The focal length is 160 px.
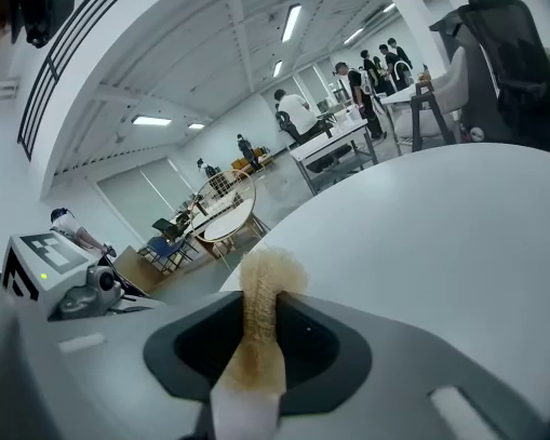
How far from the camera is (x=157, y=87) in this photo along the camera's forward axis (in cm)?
178.4

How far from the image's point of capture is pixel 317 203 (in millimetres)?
256

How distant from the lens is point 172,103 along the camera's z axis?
2.592 metres

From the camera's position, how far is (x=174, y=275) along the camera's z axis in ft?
7.859

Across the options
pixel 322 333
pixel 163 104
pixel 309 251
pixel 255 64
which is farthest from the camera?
pixel 255 64

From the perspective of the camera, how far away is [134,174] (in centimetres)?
321.0

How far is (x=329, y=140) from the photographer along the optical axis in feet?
4.137

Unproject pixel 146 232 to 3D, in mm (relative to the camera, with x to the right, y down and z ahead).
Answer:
(-2830, 321, 3001)

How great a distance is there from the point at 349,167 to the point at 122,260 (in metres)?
3.602

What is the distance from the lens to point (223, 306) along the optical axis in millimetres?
84

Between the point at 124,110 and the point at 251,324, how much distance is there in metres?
3.409

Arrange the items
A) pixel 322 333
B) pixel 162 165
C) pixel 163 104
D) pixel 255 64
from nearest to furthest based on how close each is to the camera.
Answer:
1. pixel 322 333
2. pixel 163 104
3. pixel 255 64
4. pixel 162 165

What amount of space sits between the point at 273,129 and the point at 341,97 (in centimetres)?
307.3

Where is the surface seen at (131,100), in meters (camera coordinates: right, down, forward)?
(-2.071, -1.739, 1.499)

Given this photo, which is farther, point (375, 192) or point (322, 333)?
point (375, 192)

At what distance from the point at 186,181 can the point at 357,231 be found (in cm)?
593.5

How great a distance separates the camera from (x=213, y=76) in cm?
260.9

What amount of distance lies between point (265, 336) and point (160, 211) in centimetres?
464.4

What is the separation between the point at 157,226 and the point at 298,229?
3.674m

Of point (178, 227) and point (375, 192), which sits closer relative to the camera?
point (375, 192)

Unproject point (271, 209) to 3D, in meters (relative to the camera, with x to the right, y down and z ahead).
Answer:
(-0.052, -0.177, 2.662)

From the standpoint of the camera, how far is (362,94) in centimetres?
207.7

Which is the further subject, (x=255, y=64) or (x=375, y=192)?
(x=255, y=64)
